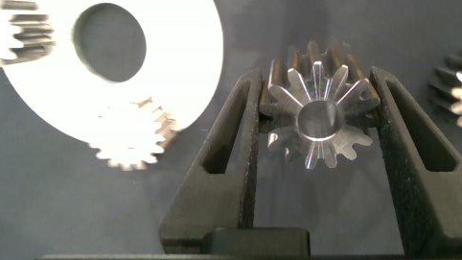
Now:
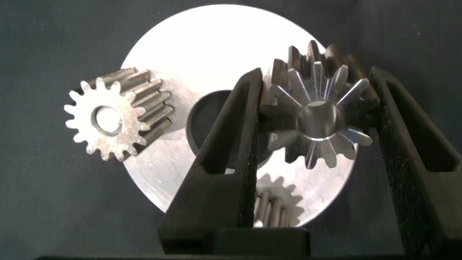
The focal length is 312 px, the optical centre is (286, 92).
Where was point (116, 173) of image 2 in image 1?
[18, 105]
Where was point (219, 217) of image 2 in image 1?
on the gripper
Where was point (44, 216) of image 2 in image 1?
out of view
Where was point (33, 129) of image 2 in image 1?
out of view
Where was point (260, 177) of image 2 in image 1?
[142, 82]
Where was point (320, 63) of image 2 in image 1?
on the gripper
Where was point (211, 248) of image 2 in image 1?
on the gripper
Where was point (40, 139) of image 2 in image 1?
out of view
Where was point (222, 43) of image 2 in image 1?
out of view
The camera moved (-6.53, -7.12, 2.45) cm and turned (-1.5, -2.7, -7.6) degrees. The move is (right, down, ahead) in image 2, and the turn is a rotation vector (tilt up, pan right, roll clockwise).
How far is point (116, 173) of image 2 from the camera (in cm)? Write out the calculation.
Match in image 1: (18, 105)
Lens distortion: small
Corrected for the turn = (18, 105) rotated by (1.5, 2.7, 7.6) degrees = (43, 63)
Disparity in y = 63 - 173 = -110 px
Pixels from centre = 63 - 92 = -29 px
Depth = (focal length · move down - pixels from centre · move ahead) / disparity = (312 · (-7.12) - (-29) · 2.45) / (-110) = (-2221.44 - (-71.05)) / (-110) = -2150.39 / (-110) = 19.5 cm
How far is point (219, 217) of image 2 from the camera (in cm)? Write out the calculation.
Match in image 1: it moves with the camera, so can't triangulate
Depth by eye ≈ 6.6 cm
